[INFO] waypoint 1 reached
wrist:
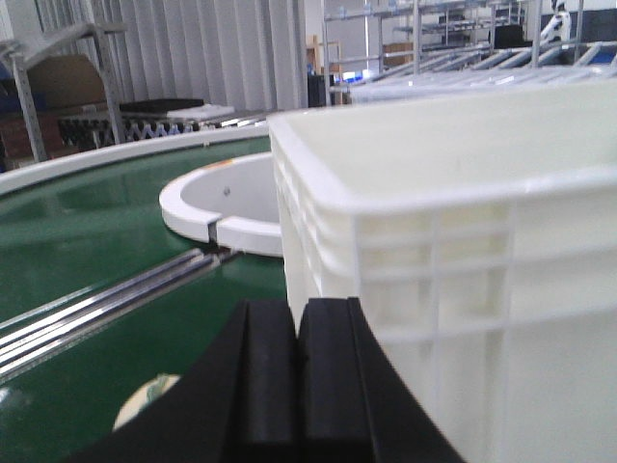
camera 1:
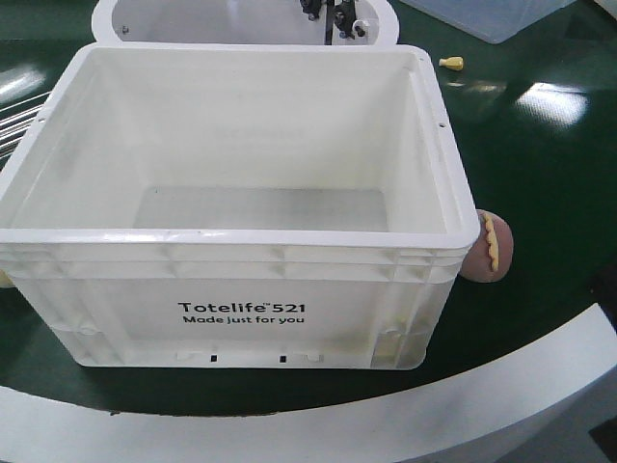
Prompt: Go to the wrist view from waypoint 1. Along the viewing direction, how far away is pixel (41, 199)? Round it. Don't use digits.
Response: one hundred thirteen centimetres

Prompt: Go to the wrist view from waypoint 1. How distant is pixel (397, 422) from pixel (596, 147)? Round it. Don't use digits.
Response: forty-eight centimetres

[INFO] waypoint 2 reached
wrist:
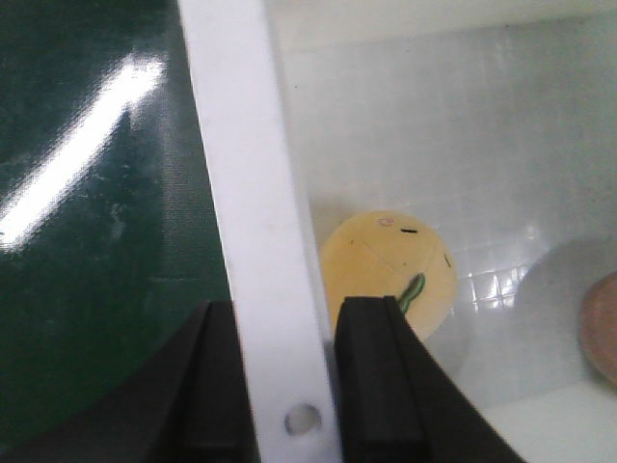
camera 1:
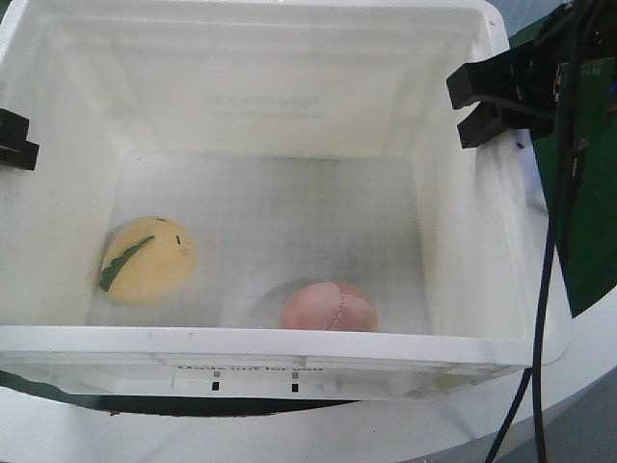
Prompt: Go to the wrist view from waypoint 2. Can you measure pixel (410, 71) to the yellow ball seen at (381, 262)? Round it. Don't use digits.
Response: fifteen centimetres

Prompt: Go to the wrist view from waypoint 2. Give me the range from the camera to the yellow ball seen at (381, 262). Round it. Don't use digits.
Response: twenty-four centimetres

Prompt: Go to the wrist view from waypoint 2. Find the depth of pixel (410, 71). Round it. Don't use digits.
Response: thirty-three centimetres

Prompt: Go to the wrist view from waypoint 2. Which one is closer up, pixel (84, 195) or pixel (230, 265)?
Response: pixel (230, 265)

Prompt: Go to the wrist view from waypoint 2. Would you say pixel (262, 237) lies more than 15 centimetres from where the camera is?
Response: no

